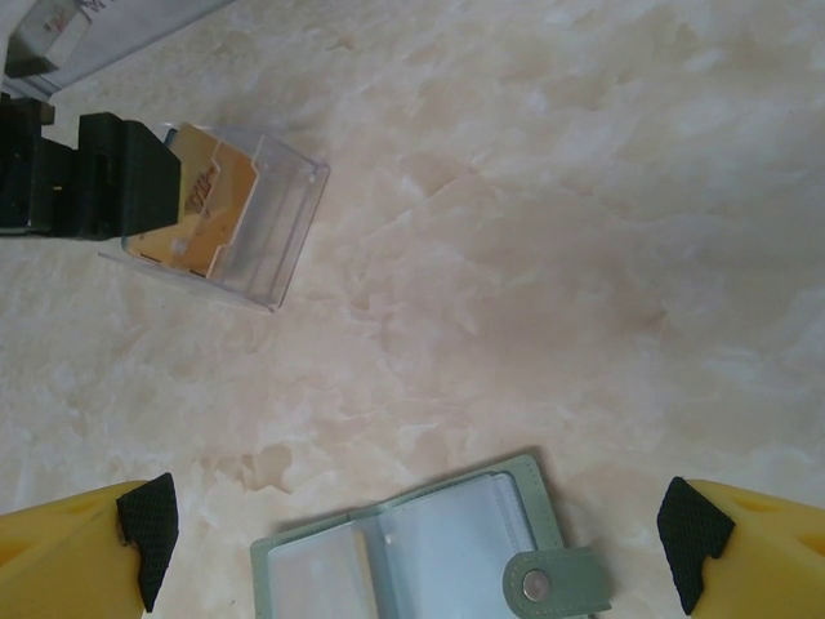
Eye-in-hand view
the card holder seen at column 424, row 548/the orange-yellow card seen at column 206, row 201 closer to jaws = card holder
lateral correction for the stand seen at column 277, row 239 = left
forward gripper travel left to the stand seen at column 277, row 239 (millimetres) = 269
